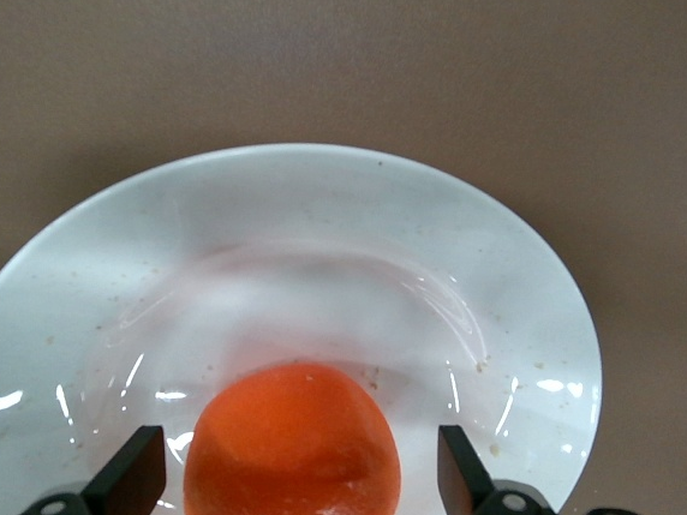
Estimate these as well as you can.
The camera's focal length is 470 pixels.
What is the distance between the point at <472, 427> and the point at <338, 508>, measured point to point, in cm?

Approx. 8.5 centimetres

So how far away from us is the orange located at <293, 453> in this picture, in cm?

Approx. 13.6 centimetres

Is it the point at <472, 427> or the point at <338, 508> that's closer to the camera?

The point at <338, 508>

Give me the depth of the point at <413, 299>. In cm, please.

Approx. 17.5 centimetres

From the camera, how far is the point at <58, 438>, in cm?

Approx. 16.3 centimetres

